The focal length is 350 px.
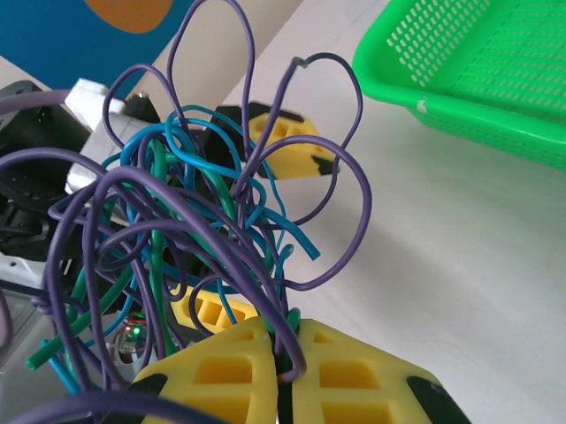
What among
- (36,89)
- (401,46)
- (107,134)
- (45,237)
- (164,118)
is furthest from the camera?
(164,118)

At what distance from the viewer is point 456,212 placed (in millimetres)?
302

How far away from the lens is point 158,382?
0.060 m

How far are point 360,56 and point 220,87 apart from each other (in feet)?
1.500

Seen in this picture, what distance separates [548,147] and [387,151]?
0.625 feet

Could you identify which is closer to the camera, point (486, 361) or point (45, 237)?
point (486, 361)

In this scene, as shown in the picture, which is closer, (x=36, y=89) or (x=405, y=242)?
(x=36, y=89)

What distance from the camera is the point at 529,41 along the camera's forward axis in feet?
1.078

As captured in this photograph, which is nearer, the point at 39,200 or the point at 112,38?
the point at 39,200

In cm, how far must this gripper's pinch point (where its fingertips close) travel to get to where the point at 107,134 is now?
12.2

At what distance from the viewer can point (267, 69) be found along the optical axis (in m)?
0.630

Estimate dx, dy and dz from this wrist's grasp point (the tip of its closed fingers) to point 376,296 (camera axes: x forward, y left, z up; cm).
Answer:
(21.8, -8.4, -4.2)

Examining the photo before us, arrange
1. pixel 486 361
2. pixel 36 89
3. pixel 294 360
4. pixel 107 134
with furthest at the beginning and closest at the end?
pixel 486 361
pixel 36 89
pixel 107 134
pixel 294 360

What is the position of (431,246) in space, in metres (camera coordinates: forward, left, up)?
(0.302, -0.131, -0.030)

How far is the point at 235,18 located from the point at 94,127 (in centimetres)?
61.0

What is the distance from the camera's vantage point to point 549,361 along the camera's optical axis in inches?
8.72

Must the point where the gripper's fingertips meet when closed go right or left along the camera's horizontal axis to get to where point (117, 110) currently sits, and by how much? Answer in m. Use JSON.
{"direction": "left", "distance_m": 0.078}

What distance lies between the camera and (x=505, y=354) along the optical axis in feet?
0.777

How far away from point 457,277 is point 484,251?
2.9 cm

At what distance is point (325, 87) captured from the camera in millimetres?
499

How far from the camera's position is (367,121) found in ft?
1.368

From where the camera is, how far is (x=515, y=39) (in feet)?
1.112

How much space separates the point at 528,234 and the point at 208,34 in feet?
2.066

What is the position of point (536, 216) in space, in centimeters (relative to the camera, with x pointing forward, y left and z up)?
(26.3, -19.5, -0.4)

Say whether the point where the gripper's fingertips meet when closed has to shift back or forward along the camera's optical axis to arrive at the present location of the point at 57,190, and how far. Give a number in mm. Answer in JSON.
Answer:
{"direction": "forward", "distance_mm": 127}

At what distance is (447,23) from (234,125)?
0.906ft

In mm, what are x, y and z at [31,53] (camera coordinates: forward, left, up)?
(538, 391, 248)
